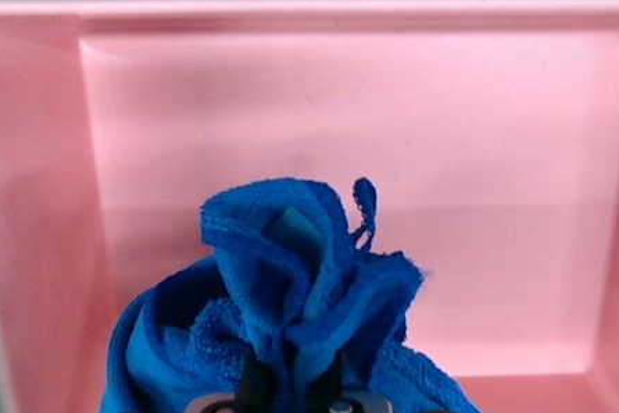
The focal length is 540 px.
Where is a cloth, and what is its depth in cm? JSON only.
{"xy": [292, 289], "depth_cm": 14.8}
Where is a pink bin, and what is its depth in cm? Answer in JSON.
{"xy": [566, 153], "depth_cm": 29.6}
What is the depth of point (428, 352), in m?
0.336
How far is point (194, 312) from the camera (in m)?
0.186
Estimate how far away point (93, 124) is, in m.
0.291
